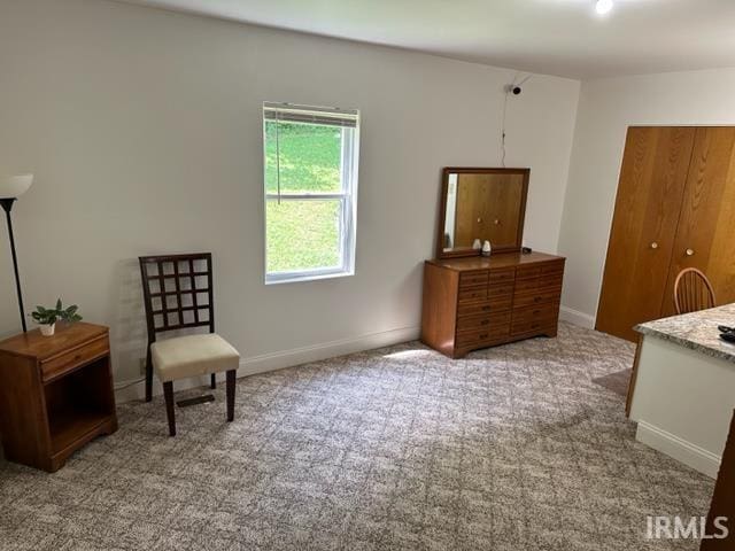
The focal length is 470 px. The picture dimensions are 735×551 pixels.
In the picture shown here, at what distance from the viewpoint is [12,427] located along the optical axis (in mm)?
2316

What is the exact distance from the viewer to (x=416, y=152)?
3.79 m

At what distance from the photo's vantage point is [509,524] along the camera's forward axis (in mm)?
2109

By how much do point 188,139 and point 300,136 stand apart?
0.77 metres

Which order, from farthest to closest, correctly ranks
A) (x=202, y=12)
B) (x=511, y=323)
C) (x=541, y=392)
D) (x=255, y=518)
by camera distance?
1. (x=511, y=323)
2. (x=541, y=392)
3. (x=202, y=12)
4. (x=255, y=518)

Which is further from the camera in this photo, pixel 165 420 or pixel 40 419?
pixel 165 420

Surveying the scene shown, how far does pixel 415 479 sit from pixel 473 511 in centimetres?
33

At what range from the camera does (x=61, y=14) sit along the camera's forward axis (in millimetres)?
2428

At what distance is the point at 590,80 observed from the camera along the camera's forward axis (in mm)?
4504

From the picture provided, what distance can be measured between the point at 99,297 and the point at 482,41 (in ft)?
9.52

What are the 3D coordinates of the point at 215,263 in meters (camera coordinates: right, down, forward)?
(-1.01, -0.08, 3.15)

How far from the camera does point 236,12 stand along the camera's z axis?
2.64 meters

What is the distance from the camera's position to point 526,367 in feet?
12.3

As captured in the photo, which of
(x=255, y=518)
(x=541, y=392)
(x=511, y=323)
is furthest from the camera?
(x=511, y=323)

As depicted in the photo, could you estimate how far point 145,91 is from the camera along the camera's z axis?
271 cm

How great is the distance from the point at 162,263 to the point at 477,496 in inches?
87.2

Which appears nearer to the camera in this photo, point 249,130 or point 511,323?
point 249,130

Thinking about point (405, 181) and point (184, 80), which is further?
point (405, 181)

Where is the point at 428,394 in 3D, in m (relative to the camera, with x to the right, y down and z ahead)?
(0.42, 0.82, 3.28)

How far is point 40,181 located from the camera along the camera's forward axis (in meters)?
2.54

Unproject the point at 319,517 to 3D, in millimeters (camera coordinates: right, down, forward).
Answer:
(-212, 1075, 2111)

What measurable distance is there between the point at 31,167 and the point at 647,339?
350 cm

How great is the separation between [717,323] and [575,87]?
2767mm
